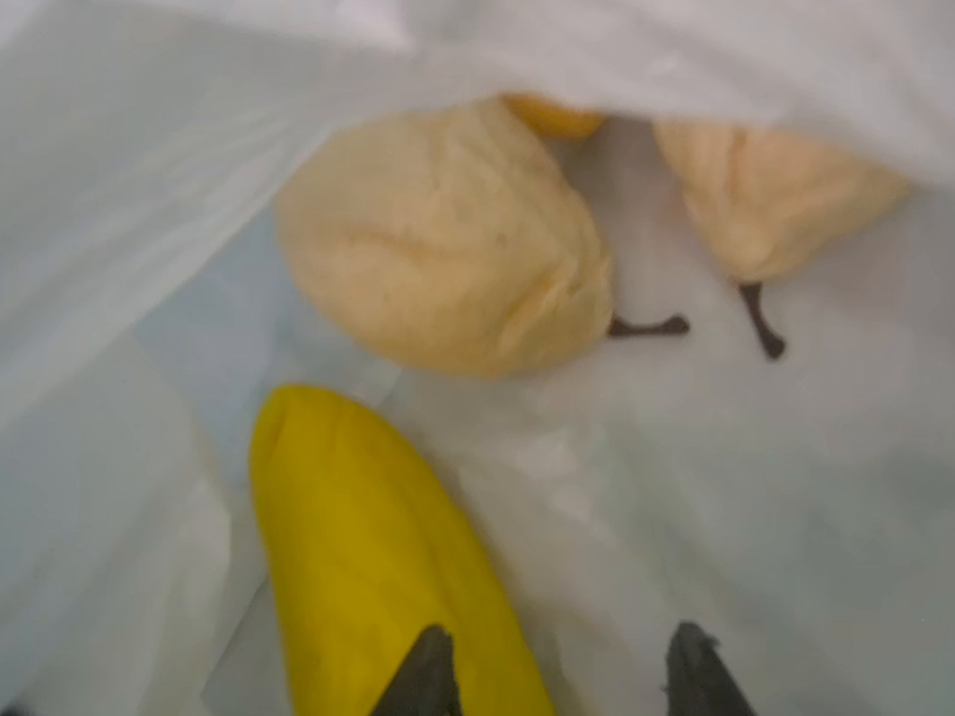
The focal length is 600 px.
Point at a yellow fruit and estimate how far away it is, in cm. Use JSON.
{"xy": [379, 566], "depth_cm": 14.4}
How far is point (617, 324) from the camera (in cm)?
16.2
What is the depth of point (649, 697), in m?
0.137
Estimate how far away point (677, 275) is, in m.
0.159
